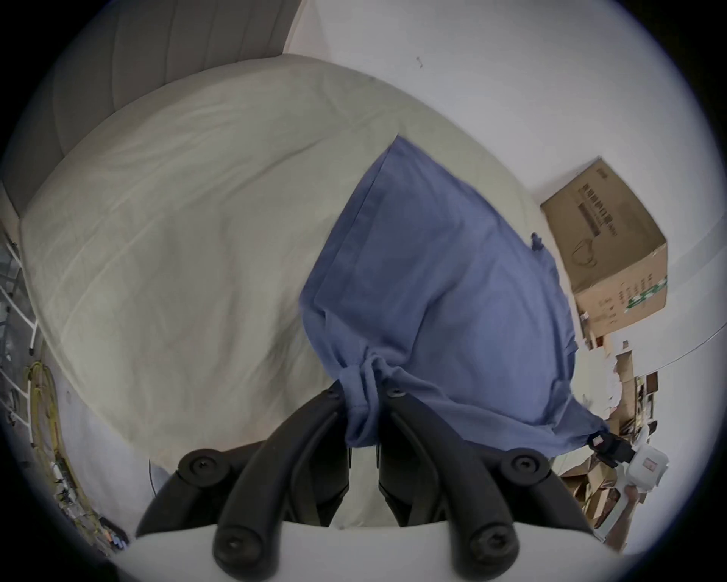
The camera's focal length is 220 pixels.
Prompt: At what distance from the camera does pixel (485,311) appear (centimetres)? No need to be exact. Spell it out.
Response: Twenty-four centimetres

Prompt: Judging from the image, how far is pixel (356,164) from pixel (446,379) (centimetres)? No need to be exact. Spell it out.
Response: Twenty-eight centimetres

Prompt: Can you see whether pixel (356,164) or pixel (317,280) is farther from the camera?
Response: Pixel (356,164)

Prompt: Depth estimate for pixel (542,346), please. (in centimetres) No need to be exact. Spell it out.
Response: Thirty centimetres

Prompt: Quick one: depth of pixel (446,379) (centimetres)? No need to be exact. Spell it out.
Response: Eighteen centimetres

